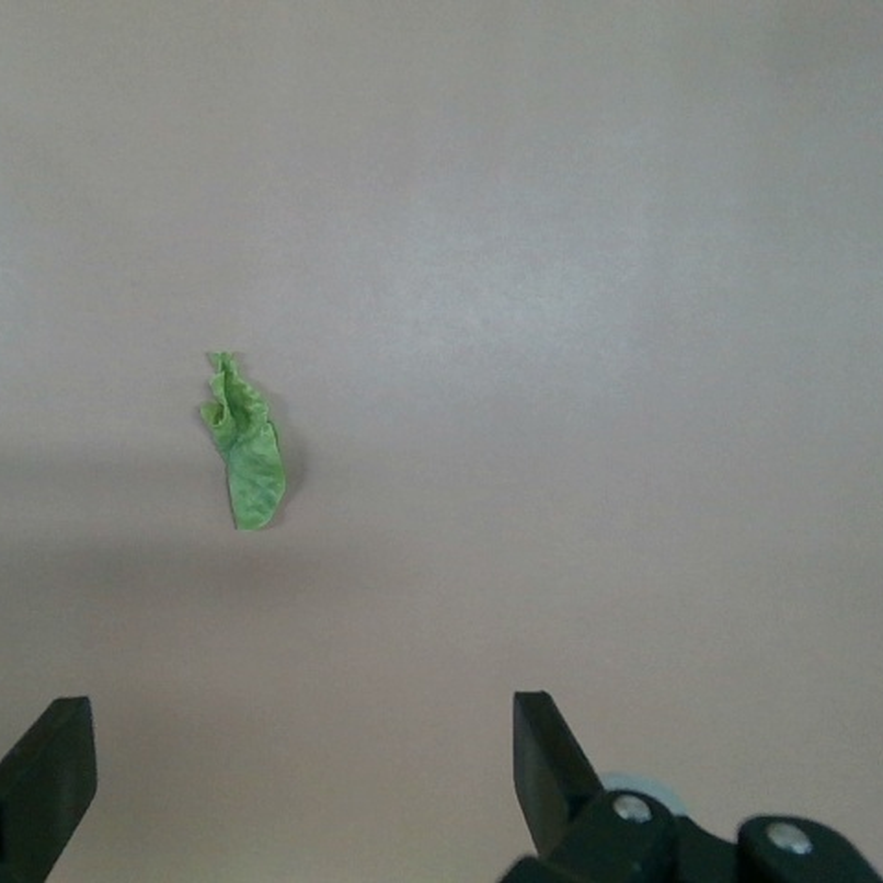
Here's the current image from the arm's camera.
Question: Do we move right or left to line up with the wrinkly green lettuce near x=240, y=422? Use a full sentence.
Answer: Aligning the TCP with the wrinkly green lettuce near x=240, y=422 requires a shift to the left.

Question: vertical distance from gripper axis to the wrinkly green lettuce near x=240, y=422 (end-effector frame)? Use a full sentence.
Answer: In the wrist camera image, the vertical offset of the wrinkly green lettuce near x=240, y=422 from the gripper's pointing line is 2.8 centimetres up.

Question: Would the hand remain short of the wrinkly green lettuce near x=240, y=422 following a 20 centimetres forward move along its axis? Write 1 for yes and 0 for no.
Answer: 1

